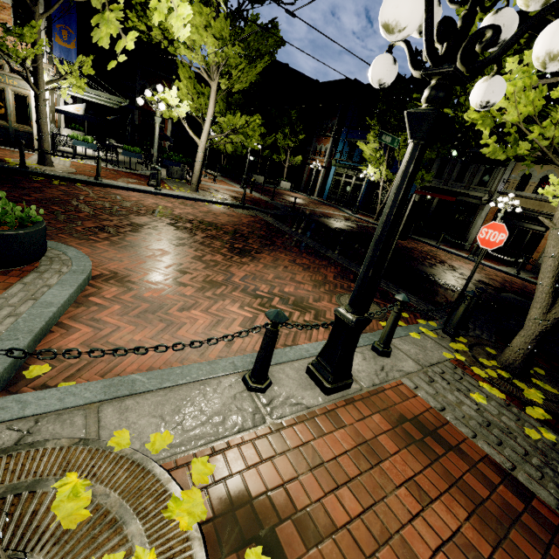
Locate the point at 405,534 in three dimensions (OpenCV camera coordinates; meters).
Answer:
(0.84, 1.70, 1.86)

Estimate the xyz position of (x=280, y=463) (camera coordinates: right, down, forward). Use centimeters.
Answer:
(1, 138, 210)

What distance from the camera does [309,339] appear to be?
158 inches

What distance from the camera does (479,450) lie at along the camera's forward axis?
2.70 metres

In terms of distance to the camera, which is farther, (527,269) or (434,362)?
(527,269)

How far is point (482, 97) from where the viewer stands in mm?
2311

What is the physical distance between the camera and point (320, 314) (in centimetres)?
482

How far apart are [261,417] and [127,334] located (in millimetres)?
1821

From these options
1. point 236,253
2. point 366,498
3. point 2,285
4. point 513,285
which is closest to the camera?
point 366,498

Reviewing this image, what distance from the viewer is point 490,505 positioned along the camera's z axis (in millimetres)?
2205

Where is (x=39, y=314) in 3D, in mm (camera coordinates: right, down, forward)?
(-2485, 358, 2896)

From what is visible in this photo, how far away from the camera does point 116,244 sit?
215 inches

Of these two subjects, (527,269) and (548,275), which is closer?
(548,275)

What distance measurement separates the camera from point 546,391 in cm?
397

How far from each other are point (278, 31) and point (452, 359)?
12.4m

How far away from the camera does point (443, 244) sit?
1870cm

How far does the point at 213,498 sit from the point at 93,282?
11.2 feet

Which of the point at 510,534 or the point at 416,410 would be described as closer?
the point at 510,534

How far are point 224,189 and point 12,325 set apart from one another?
622 inches

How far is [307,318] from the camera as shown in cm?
458

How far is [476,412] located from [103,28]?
473cm

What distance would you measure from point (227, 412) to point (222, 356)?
0.91m

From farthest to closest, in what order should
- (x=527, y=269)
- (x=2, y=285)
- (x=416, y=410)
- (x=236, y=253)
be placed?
(x=527, y=269)
(x=236, y=253)
(x=2, y=285)
(x=416, y=410)
